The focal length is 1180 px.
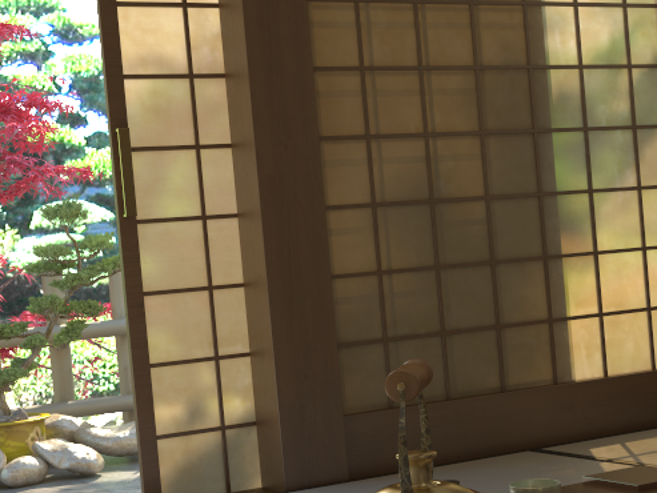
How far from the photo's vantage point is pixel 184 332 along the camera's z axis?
4.11m

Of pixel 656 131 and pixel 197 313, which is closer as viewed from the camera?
pixel 197 313

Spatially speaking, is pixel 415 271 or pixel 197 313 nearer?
pixel 197 313

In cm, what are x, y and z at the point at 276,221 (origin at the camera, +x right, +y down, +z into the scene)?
(-18, -8, 409)

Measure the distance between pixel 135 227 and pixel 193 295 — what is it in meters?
0.32

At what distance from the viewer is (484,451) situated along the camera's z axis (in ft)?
14.8

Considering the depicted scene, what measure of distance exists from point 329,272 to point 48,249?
1968 millimetres

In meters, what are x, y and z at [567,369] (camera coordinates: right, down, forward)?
(0.94, 0.49, 4.78)

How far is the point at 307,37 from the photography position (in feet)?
13.7

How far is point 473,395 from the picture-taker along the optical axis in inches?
179

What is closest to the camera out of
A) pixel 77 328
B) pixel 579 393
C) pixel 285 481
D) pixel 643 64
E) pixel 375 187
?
pixel 285 481

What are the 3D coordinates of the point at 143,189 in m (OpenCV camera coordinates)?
(-0.64, -0.20, 4.07)

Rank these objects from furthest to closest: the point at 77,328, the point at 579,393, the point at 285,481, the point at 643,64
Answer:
the point at 77,328, the point at 643,64, the point at 579,393, the point at 285,481

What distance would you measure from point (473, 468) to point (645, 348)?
1.17m

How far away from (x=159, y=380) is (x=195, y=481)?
1.26ft

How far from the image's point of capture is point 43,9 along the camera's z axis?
10217 mm

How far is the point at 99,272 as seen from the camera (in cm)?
581

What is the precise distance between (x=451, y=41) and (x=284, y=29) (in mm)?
766

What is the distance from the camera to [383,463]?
14.1 ft

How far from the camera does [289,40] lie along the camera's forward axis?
13.6ft

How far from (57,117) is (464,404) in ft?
21.8

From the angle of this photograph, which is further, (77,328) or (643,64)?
(77,328)

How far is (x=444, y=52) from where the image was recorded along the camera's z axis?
4586 mm
